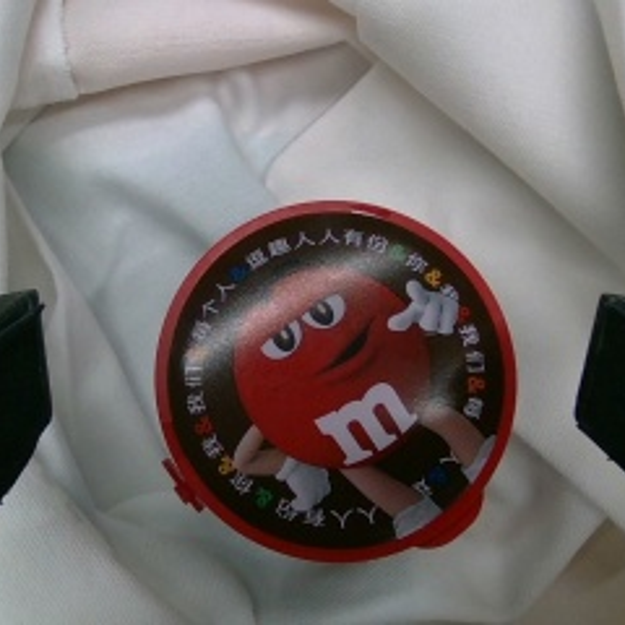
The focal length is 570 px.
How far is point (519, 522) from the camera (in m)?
0.156
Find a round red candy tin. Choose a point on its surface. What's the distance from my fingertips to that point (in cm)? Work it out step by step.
Where the fingertips would meet: at (324, 322), depth ≈ 11.2 cm
Round red candy tin: at (337, 371), depth ≈ 9.8 cm
Forward = object depth - fingertip depth = 9.8 - 11.2 = -1.4 cm
Right of the fingertips ≈ 0.1 cm
Down from the fingertips ≈ 0.8 cm
Total distance = √(forward² + right² + down²) = √((-1.4)² + 0.1² + 0.8²) = 1.6 cm
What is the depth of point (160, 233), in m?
0.189
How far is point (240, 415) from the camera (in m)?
0.099
